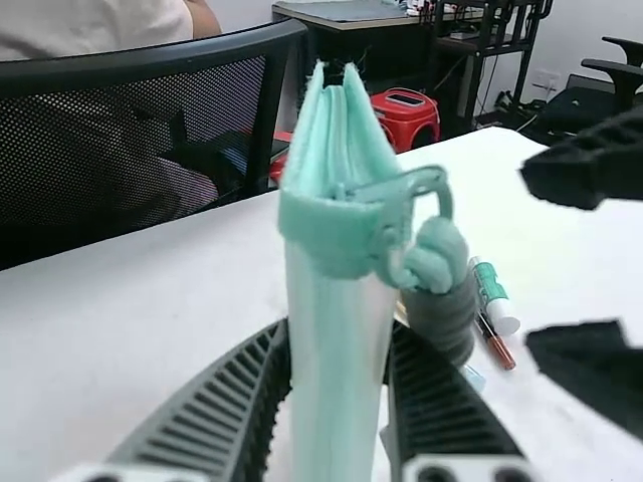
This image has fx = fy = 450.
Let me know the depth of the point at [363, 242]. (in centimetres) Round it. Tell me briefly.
The point at [363, 242] is at a depth of 9 centimetres.
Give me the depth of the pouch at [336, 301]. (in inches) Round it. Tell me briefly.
The camera sees the pouch at [336, 301] at a depth of 4 inches.
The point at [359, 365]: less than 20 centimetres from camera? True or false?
True.
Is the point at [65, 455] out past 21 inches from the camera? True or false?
False.
